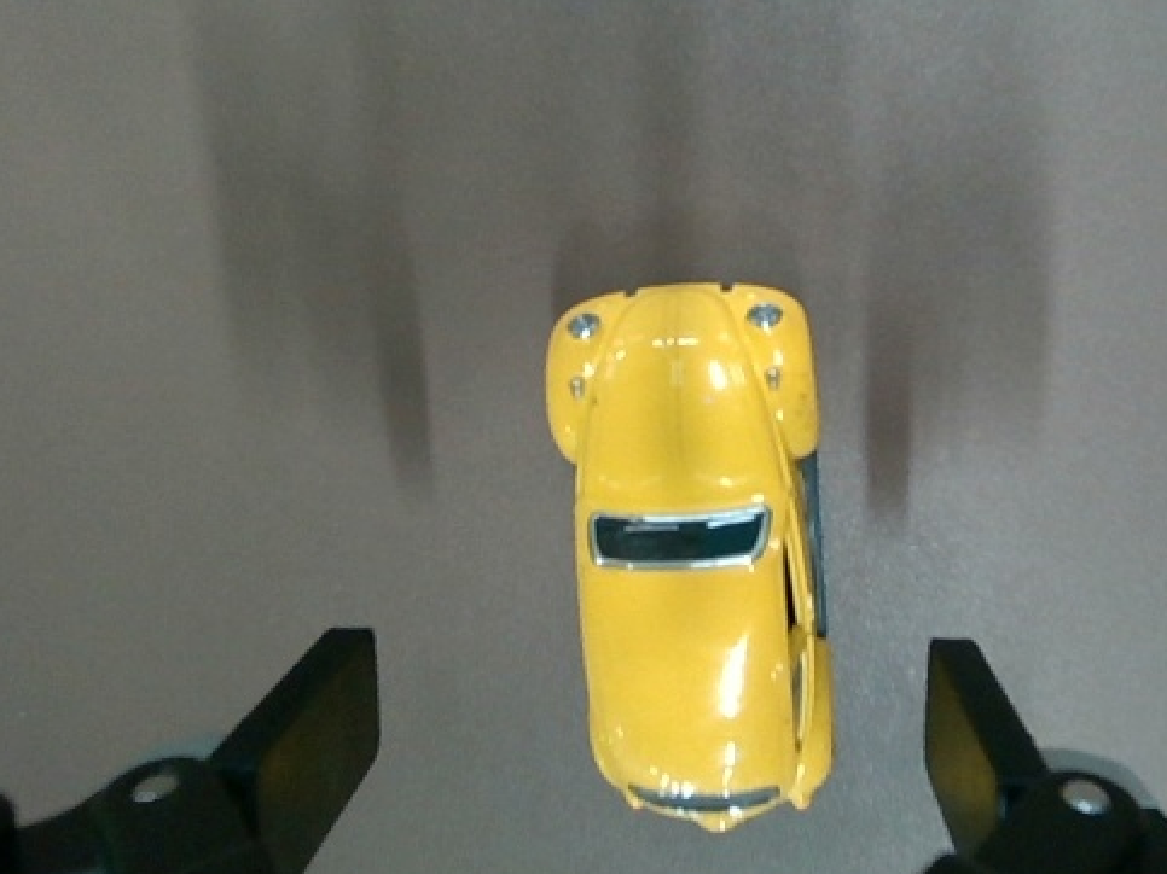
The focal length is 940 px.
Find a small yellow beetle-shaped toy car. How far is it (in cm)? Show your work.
Pixel: (694, 556)
Edges: (674, 288), (713, 828)
Size in pixels = √((713 - 674)² + (828 - 288)²) = 541 px
Real size ≈ 9.4 cm
Depth = focal length · real size / size in pixels = 940 · 9.4 / 541 = 16.3 cm
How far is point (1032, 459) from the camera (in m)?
0.18
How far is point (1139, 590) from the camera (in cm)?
18.3
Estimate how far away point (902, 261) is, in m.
0.17
